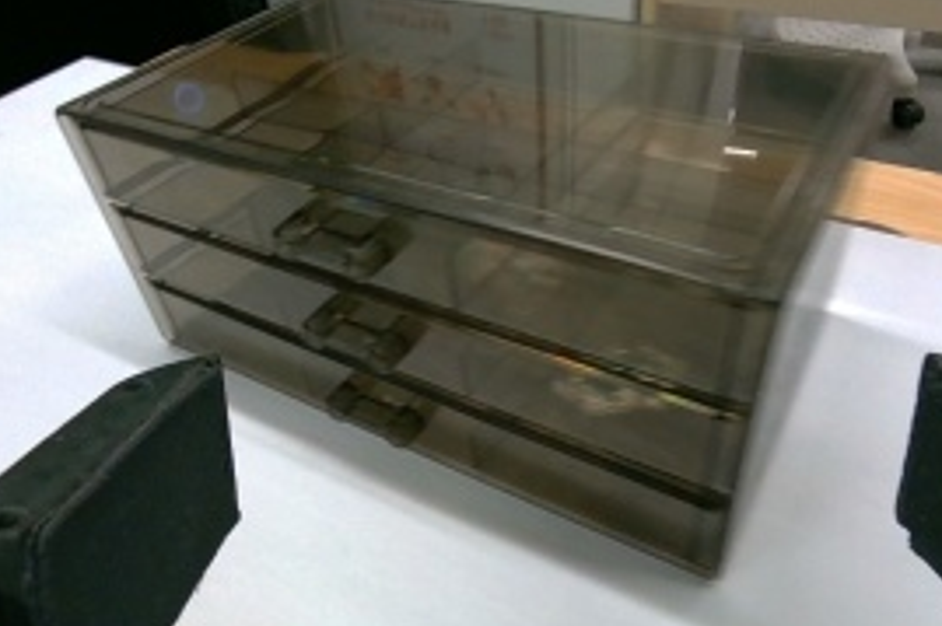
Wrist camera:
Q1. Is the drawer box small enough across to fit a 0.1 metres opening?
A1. No

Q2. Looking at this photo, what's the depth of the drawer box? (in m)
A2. Around 0.185 metres

